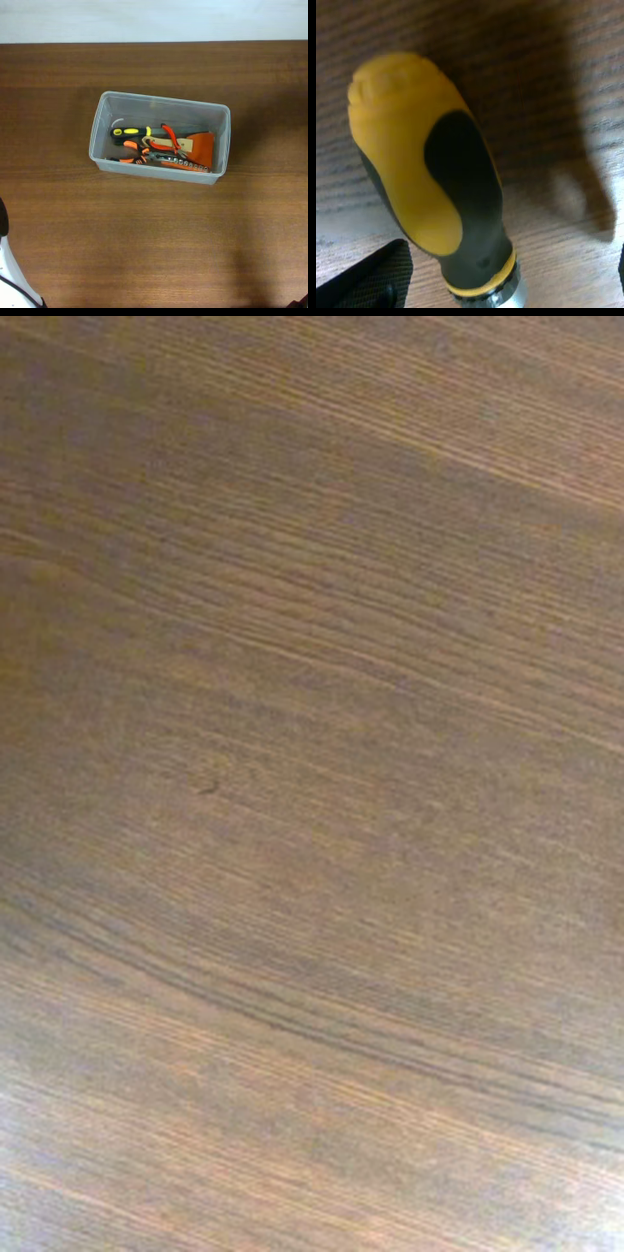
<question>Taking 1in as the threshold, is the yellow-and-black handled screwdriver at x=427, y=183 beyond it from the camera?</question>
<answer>yes</answer>
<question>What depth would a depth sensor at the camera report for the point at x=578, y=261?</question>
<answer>approximately 4.1in</answer>
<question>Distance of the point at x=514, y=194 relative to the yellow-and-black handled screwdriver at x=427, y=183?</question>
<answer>approximately 1.6in</answer>
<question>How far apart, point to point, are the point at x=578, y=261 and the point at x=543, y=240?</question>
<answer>approximately 0.7in</answer>
